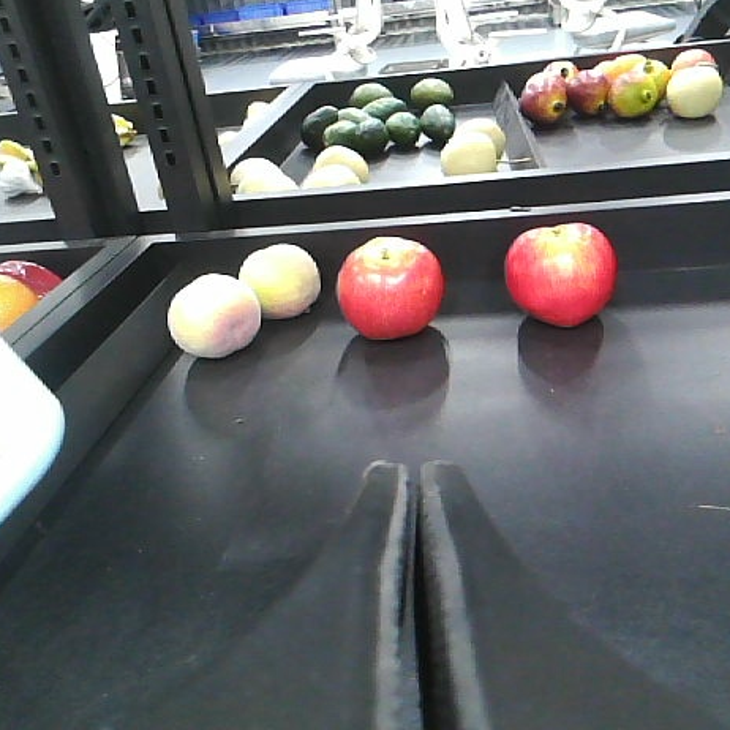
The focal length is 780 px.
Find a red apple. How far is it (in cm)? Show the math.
Position in the image: (389, 288)
Edges: (337, 288), (443, 288)
Size in the image = 443 - 337 = 106 px
Actual size: about 9.6 cm
Distance = focal length * actual size / size in the image = 780 * 9.6 / 106 = 70.6 cm
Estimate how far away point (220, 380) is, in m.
0.697
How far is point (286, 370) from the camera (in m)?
0.698
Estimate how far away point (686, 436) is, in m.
0.545
